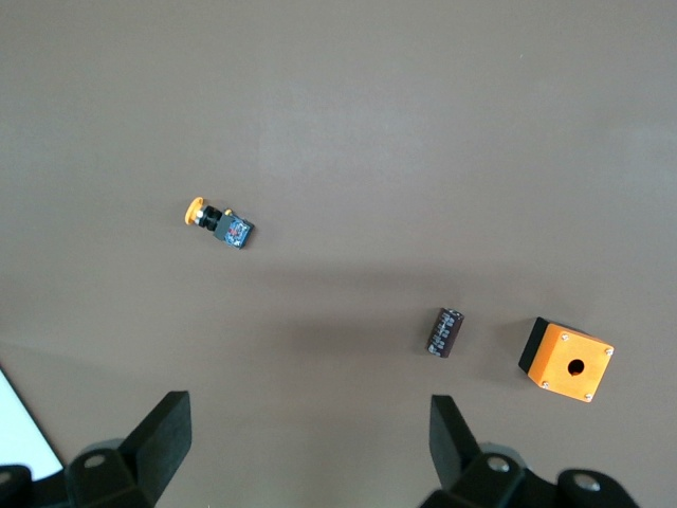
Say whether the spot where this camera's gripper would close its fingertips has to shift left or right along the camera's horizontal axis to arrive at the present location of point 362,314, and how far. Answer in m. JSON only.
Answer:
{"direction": "right", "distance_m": 0.040}

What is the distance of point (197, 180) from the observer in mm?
534

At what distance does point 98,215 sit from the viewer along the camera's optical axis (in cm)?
54.2

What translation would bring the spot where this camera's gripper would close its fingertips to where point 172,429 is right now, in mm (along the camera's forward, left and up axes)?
(-29, 45, 2)

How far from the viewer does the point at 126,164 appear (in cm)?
53.2

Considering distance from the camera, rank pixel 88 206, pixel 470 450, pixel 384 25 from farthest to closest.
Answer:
pixel 88 206 > pixel 384 25 > pixel 470 450

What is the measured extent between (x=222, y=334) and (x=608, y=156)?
1.856ft

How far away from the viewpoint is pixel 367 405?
1.902 ft

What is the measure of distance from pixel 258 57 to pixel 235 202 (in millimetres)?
184

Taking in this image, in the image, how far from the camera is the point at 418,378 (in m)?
0.573

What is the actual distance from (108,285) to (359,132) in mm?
396

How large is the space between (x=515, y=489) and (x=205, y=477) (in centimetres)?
62.0

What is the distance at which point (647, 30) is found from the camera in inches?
19.84

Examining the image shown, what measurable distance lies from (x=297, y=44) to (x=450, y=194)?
0.886 feet

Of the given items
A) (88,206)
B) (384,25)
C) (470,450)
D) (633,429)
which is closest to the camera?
(470,450)

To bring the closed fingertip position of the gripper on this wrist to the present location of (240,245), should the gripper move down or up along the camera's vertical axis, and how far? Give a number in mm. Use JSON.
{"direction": "up", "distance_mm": 73}

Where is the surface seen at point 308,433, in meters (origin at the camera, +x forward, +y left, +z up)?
(0.587, 0.047, -0.256)

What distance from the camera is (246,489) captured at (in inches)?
23.67

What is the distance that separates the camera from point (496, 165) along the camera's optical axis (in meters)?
0.529

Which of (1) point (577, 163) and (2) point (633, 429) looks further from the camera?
(2) point (633, 429)

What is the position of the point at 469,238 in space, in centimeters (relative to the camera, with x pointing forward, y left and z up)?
(54.4, -17.0, 2.3)

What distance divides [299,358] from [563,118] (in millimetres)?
470

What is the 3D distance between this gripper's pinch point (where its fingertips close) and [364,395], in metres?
0.438

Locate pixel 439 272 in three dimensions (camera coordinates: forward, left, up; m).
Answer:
(0.550, -0.132, -0.023)

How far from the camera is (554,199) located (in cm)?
53.5

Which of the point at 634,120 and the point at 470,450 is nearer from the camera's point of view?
the point at 470,450

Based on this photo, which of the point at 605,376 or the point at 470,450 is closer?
the point at 470,450
